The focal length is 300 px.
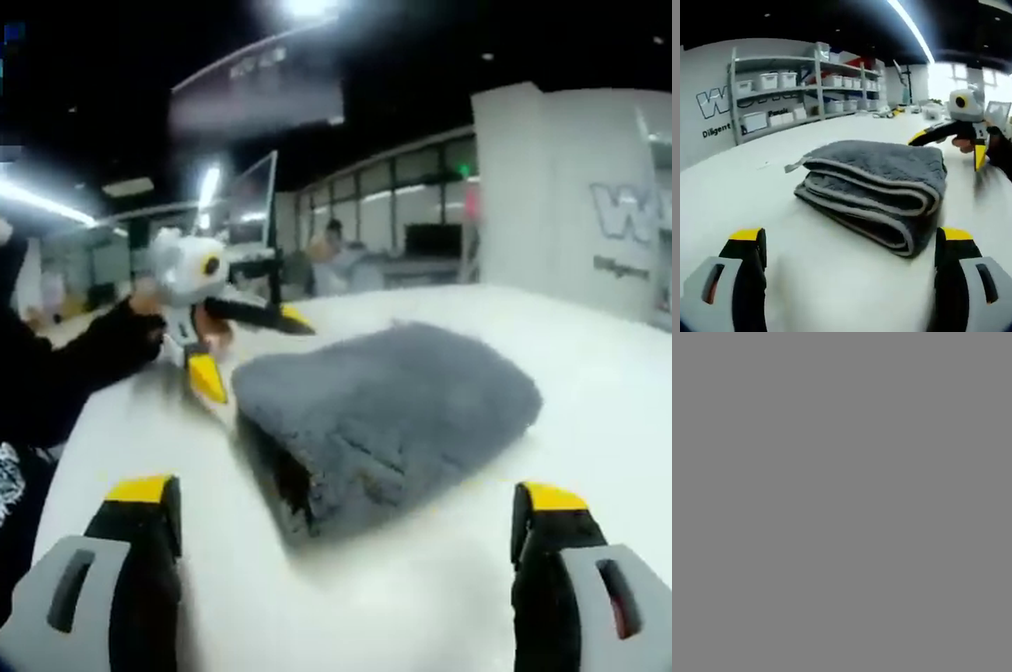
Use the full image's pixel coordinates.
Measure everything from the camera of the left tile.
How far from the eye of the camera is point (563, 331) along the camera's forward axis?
51.8 centimetres

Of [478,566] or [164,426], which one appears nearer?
[478,566]

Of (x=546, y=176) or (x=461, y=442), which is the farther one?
(x=546, y=176)

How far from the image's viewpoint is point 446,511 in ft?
0.525

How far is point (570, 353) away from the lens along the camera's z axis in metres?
0.397

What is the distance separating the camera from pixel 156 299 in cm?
30.0

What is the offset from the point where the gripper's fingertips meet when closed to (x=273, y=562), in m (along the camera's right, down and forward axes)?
(-0.048, 0.068, 0.004)

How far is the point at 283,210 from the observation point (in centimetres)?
565.7

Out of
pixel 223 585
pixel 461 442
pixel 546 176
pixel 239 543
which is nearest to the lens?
pixel 223 585

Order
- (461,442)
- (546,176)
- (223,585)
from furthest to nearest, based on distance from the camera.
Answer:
(546,176) > (461,442) > (223,585)

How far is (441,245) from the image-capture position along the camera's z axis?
3.310m

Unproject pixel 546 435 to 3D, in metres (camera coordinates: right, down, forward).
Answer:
(0.199, 0.091, 0.218)

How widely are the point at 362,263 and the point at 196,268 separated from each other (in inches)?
89.75

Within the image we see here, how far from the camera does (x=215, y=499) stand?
17.5 centimetres

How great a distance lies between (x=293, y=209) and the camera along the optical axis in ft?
19.017

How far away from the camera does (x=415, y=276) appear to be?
2.564 m

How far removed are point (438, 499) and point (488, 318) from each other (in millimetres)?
546

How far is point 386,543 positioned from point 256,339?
1.407 feet

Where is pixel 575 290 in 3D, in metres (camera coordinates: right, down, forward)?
(2.153, -0.433, 2.010)

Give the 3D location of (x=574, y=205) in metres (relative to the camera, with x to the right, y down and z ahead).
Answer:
(2.114, -1.194, 1.814)

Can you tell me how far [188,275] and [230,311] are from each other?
0.076m

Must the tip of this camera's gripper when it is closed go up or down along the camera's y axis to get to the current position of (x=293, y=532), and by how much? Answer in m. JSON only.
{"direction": "down", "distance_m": 0.060}

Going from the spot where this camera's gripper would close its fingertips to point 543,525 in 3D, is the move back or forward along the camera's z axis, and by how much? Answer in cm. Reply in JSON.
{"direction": "back", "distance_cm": 6.6}

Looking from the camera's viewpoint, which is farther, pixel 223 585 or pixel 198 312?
pixel 198 312

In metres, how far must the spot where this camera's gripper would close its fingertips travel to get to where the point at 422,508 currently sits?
0.079

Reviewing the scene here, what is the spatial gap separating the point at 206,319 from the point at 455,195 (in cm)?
405.8

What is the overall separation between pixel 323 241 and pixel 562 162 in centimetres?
270.0
